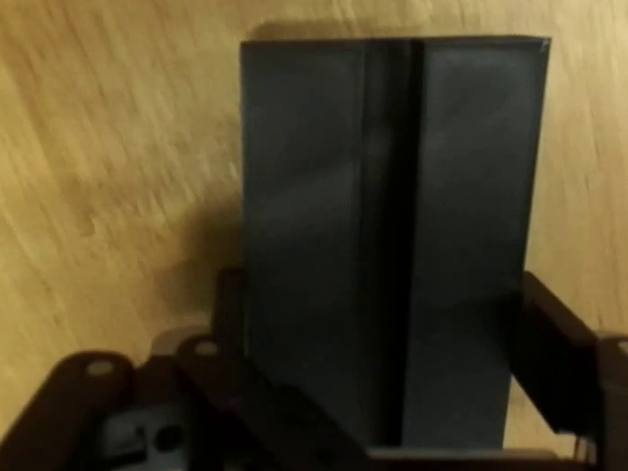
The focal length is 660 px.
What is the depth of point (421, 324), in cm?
15.2
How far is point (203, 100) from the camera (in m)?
0.16
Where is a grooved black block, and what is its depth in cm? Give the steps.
Pixel: (393, 122)
Edges: (245, 237), (525, 243)
Apparent size = √((525 − 245)² + (243 − 237)²) = 280 px
Physical size ≈ 6.2 cm
Depth = focal length × physical size / apparent size = 660 × 6.2 / 280 = 14.6 cm
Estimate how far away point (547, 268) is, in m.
0.17
